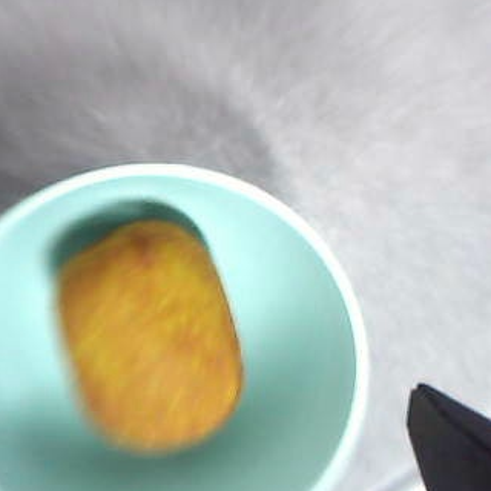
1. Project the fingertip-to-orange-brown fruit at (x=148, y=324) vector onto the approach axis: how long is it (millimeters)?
71 mm
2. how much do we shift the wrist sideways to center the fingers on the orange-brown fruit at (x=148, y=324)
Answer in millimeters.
left 3 mm
